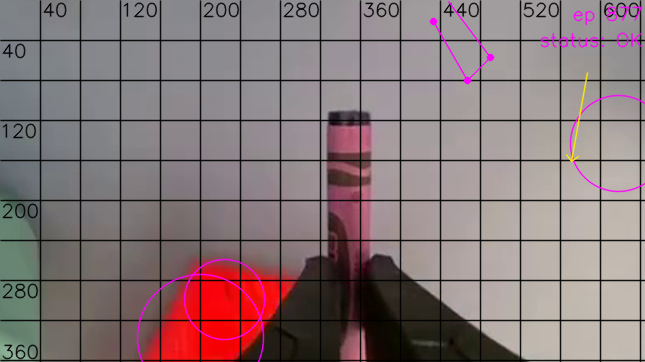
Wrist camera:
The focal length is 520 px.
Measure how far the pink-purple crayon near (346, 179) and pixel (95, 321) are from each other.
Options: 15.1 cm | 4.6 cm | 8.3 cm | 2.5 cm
15.1 cm
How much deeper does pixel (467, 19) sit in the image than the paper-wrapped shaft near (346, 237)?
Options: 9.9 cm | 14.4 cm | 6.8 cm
6.8 cm
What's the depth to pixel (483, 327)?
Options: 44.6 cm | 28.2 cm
28.2 cm
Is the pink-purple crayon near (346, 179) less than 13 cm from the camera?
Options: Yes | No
Yes
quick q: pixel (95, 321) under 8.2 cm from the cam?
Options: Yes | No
No
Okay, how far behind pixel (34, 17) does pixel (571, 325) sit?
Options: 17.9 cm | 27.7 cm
17.9 cm
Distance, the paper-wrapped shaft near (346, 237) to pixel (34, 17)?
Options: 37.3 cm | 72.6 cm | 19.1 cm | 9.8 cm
9.8 cm
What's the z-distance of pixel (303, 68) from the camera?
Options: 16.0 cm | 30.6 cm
16.0 cm
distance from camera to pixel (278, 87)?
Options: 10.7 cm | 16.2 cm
16.2 cm
